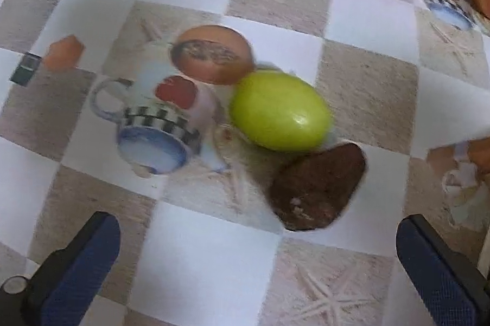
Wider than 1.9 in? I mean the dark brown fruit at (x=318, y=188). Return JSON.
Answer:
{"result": false}
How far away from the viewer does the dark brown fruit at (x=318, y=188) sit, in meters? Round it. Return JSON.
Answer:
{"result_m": 0.14}
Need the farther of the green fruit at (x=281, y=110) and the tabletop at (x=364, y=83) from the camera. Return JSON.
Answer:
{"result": "tabletop"}
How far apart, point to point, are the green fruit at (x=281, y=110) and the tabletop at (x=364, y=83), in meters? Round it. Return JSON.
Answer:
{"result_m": 0.07}
